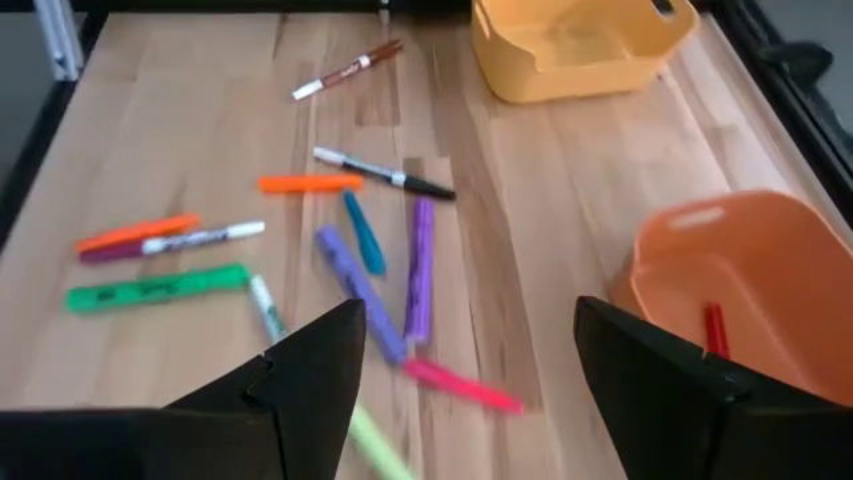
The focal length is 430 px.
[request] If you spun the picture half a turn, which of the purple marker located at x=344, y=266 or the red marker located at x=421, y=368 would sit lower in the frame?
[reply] the purple marker
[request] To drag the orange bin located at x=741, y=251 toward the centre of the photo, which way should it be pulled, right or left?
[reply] left
